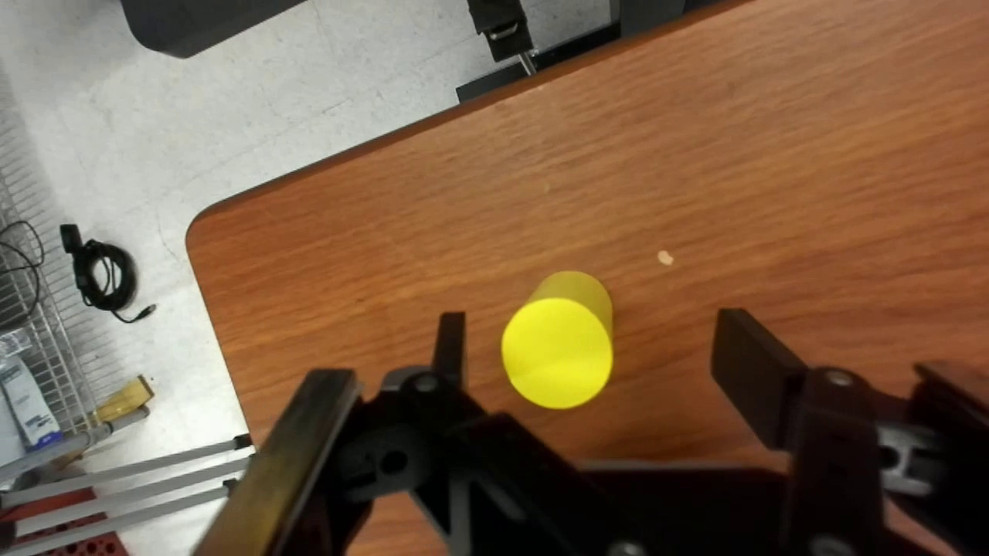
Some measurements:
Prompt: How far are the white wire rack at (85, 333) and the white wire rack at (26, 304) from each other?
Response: 13.2 centimetres

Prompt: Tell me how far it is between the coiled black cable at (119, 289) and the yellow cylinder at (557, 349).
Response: 122.2 centimetres

